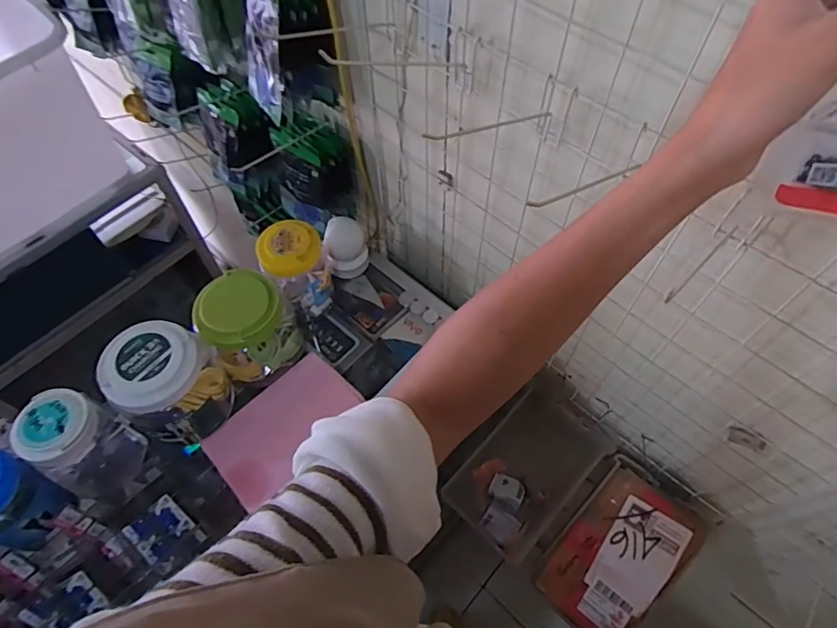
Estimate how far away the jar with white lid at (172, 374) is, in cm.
71.9
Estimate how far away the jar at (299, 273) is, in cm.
82.8
